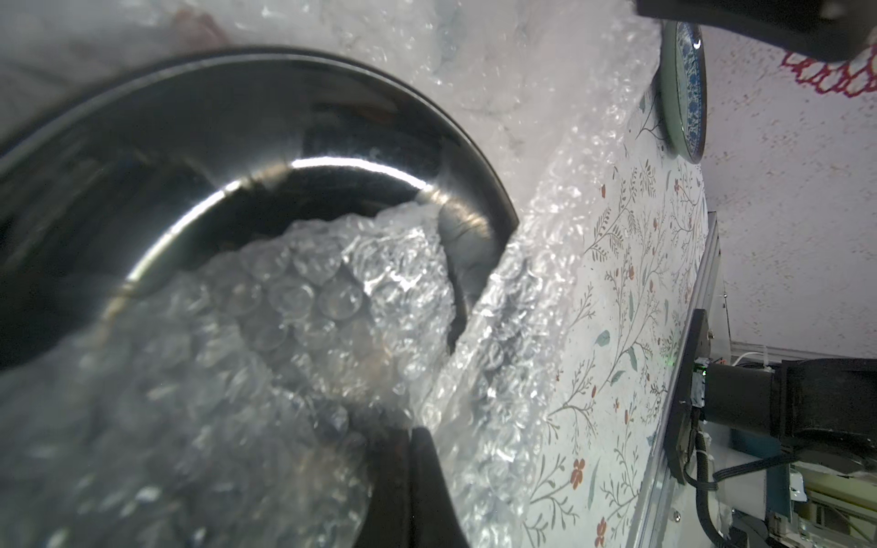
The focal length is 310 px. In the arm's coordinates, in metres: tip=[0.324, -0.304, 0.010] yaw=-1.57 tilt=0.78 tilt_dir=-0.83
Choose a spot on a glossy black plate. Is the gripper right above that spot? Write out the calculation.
Glossy black plate: at (238, 142)
Going straight down, the gripper lands at: (384, 415)
Gap right in the picture ≈ -0.050 m
Gap up in the picture ≈ 0.079 m
Picture right, in the arm's axes = (cos(yaw), sin(yaw)) = (cos(-1.57), sin(-1.57)) = (0.001, -1.000)
Picture up, in the arm's axes = (-sin(yaw), cos(yaw)) = (1.000, 0.001)
Move = gap right × picture right + gap up × picture up = -0.050 × (0.001, -1.000) + 0.079 × (1.000, 0.001) = (0.079, 0.050) m
New position = tip + move = (0.324, -0.304) + (0.079, 0.050) = (0.403, -0.254) m
Length of the move = √(0.079² + 0.050²) = 0.093 m
Lined up (within 0.02 m)? 0.093 ≥ 0.02, so no
